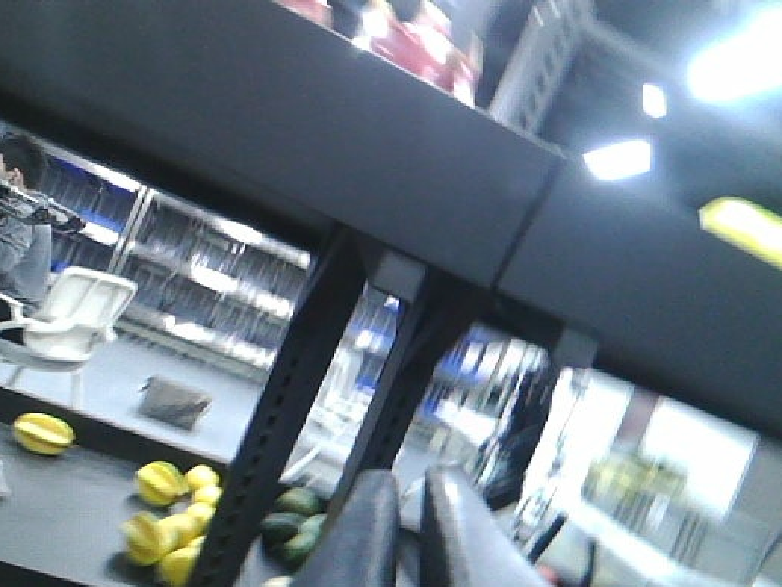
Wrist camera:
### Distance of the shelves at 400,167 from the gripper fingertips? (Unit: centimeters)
roughly 39.2 cm

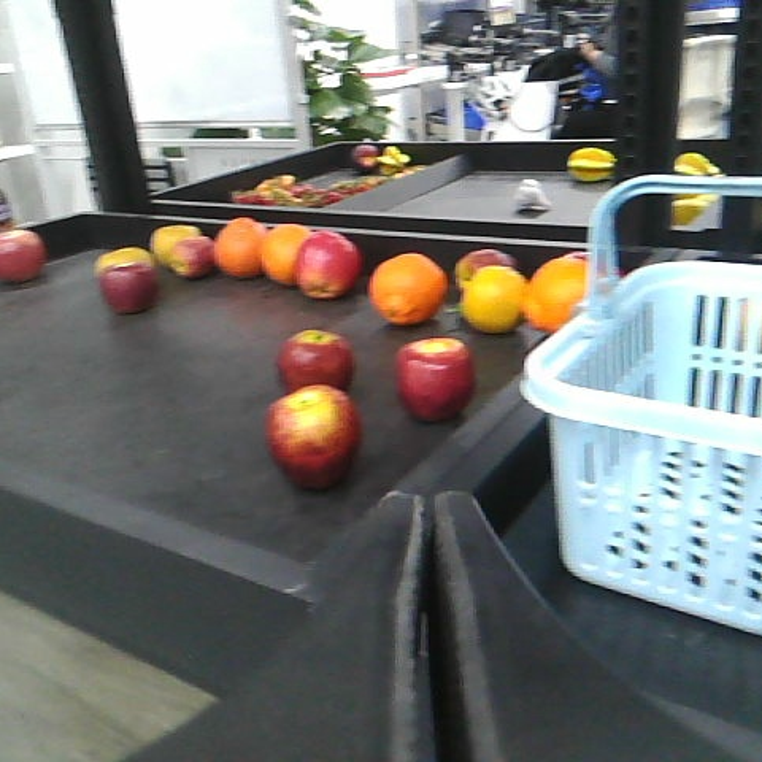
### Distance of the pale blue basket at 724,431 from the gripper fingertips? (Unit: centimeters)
roughly 32.2 cm

